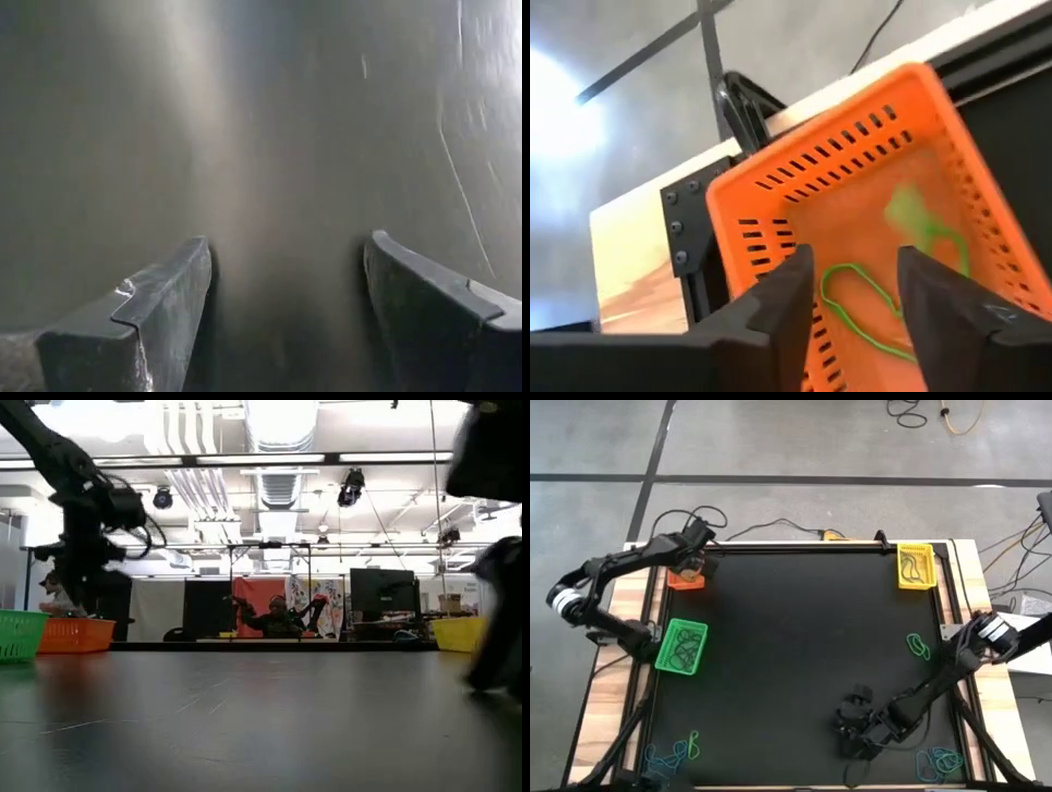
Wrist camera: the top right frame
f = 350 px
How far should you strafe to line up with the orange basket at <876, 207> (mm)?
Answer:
18 mm to the right
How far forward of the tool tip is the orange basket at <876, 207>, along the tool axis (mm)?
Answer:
roughly 87 mm
